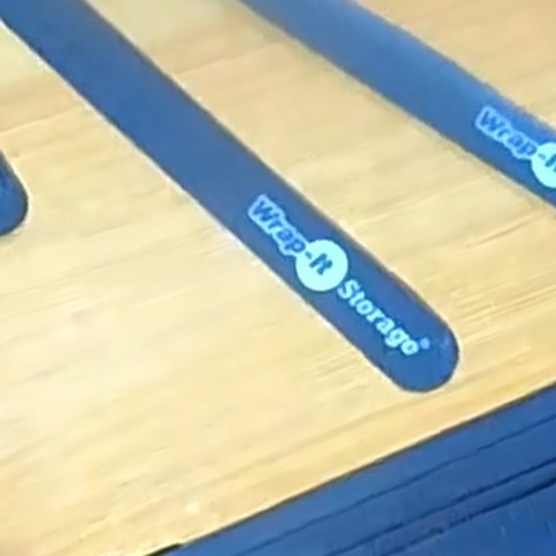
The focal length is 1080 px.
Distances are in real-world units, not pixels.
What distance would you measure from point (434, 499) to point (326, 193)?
8.3 cm

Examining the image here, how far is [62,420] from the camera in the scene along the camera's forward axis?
0.279 meters

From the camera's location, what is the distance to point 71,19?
29.9cm

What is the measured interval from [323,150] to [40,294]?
8.2 centimetres

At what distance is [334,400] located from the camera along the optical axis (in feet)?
0.897

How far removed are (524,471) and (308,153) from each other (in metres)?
0.100

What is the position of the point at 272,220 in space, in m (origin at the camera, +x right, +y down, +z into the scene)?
(-0.001, -0.015, 0.281)

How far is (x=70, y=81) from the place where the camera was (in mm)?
295

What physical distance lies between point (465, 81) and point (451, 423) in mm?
91

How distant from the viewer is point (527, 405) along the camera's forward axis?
270 millimetres

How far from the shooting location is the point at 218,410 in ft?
0.910

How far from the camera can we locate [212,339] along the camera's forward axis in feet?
0.922

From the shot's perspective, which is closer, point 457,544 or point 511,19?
point 457,544

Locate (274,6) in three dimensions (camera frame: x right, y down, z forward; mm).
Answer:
(-1, -74, 294)

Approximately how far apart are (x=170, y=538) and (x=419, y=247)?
96mm

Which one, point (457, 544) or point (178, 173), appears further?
point (178, 173)

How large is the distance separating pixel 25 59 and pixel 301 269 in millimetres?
95

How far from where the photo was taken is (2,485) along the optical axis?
0.904ft

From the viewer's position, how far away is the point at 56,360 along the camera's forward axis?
0.282 meters

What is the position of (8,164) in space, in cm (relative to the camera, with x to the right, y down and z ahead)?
(-7.0, -3.0, 29.1)
